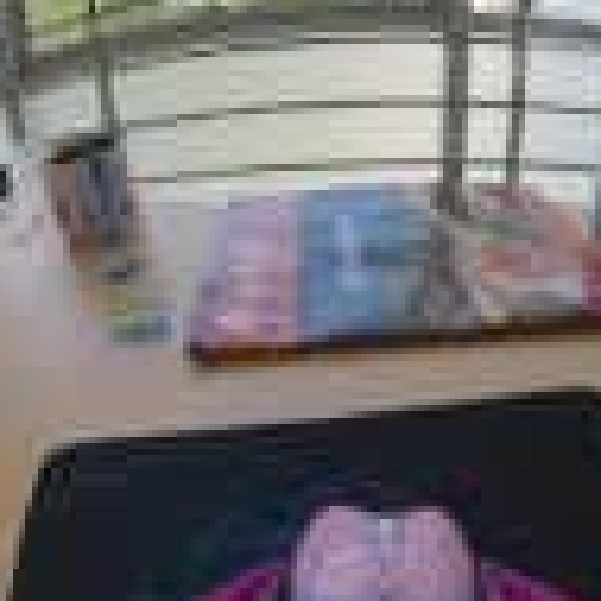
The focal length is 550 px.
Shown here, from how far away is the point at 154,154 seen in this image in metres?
1.824

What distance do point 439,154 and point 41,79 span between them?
4.682 ft

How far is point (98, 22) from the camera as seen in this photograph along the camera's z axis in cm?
153.7

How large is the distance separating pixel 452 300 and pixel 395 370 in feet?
0.220

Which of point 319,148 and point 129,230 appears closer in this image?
point 129,230

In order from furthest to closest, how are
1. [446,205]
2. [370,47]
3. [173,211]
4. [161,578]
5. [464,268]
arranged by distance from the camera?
[370,47], [173,211], [446,205], [464,268], [161,578]

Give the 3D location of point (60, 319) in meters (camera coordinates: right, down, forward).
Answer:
(-0.174, 0.009, 0.372)

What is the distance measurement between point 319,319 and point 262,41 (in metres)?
1.528

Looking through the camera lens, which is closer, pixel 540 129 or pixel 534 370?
pixel 534 370

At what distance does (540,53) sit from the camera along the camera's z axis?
150.0 cm

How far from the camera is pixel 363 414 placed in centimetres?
26.5

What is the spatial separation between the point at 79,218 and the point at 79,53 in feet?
5.164

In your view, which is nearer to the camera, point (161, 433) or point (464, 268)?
point (161, 433)

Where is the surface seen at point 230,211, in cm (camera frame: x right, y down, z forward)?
(-6.0, -7.5, 46.3)

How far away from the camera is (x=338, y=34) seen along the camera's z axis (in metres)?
1.580

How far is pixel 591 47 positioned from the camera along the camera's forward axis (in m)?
1.463

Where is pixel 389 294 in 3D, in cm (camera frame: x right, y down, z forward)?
(5.4, -0.5, 34.1)

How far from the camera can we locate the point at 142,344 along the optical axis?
33.5 cm

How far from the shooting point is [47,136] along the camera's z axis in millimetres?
1815

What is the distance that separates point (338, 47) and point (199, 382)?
5.087 ft

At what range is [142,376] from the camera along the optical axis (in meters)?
0.310

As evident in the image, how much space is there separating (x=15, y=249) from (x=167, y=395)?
294mm

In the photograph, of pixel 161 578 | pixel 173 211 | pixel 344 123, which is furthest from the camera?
pixel 344 123
